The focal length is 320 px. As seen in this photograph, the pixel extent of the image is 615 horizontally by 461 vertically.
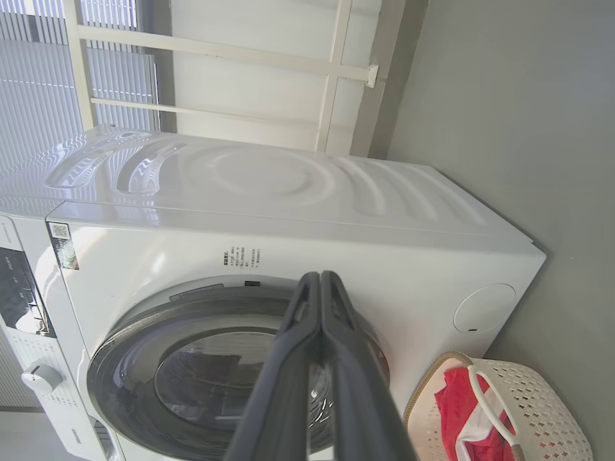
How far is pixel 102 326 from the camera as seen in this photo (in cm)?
42.0

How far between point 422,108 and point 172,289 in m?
0.83

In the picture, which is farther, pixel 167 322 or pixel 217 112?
pixel 217 112

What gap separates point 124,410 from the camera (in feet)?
1.55

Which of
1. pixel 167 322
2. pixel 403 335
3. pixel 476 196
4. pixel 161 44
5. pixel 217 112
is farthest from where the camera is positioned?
pixel 217 112

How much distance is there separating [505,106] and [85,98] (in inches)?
43.33

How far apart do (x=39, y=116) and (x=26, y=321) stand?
0.90 meters

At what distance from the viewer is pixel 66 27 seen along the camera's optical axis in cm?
82.3

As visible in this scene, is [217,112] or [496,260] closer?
[496,260]

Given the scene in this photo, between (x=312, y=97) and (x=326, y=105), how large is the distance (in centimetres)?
6.6

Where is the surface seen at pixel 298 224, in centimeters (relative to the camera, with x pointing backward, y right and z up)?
(-41.8, -1.1, 0.8)

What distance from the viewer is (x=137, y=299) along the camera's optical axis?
0.41 meters

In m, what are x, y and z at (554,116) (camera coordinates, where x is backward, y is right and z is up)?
(-0.460, 0.377, 0.174)

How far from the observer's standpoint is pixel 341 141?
113.1 cm

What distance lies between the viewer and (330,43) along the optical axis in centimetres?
98.4

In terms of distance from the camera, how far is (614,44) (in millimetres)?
370

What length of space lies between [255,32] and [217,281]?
873mm

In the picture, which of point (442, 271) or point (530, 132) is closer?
point (442, 271)

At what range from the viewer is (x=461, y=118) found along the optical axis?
0.71m

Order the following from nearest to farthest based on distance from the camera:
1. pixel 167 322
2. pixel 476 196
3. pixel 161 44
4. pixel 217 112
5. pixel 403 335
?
pixel 167 322
pixel 403 335
pixel 476 196
pixel 161 44
pixel 217 112

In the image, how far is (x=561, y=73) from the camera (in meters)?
0.45

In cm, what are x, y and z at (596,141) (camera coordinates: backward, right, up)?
(-39.4, 38.1, 11.8)

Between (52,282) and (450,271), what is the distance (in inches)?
20.50
